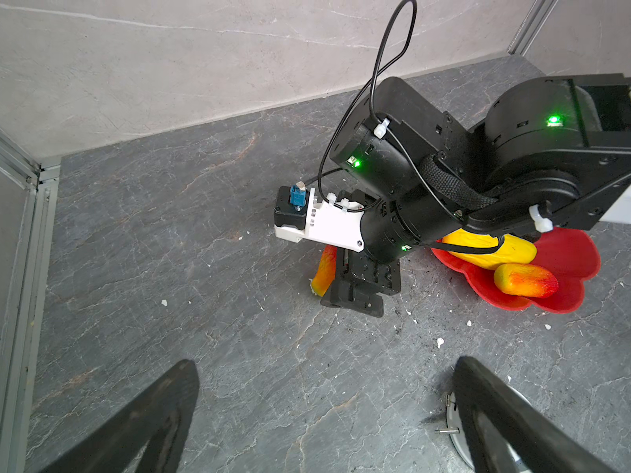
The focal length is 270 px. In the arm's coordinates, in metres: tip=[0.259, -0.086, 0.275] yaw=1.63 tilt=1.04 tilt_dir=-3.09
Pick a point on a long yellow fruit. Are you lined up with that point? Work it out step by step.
Long yellow fruit: at (517, 250)
Going straight down, the gripper lands at: (320, 402)
Offset right in the image ≈ 0.280 m
Offset up in the image ≈ 0.169 m
Image right, in the arm's axes = (cos(yaw), sin(yaw)) = (cos(1.63), sin(1.63)) = (-0.059, 0.998)
Image up, in the arm's axes = (-sin(yaw), cos(yaw)) = (-0.998, -0.059)
Move = offset right × image right + offset up × image up = 0.280 × (-0.059, 0.998) + 0.169 × (-0.998, -0.059) = (-0.185, 0.269) m
Goal = tip + move = (0.259, -0.086) + (-0.185, 0.269) = (0.074, 0.183) m
Distance to move = √((-0.185)² + 0.269²) = 0.326 m
Lined up (within 0.02 m)? 0.326 ≥ 0.02, so no
